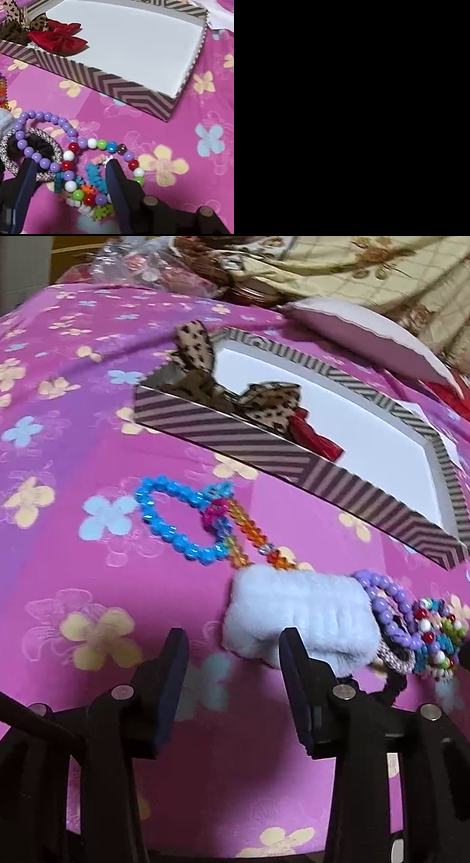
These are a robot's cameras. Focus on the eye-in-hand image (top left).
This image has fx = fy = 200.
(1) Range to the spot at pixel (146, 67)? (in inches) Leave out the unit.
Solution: 9.3
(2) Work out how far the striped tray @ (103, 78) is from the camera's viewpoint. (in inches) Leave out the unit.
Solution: 7.5
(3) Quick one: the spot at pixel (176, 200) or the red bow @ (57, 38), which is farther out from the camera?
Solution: red bow @ (57, 38)
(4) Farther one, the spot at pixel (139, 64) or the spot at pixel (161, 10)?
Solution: spot at pixel (161, 10)
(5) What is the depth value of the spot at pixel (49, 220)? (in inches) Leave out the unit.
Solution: 5.5
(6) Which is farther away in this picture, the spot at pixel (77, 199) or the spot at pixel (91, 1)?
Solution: spot at pixel (91, 1)
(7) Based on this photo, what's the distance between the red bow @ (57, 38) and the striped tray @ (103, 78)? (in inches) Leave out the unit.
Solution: 4.6
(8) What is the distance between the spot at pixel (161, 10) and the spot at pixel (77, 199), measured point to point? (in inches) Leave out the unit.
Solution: 13.1
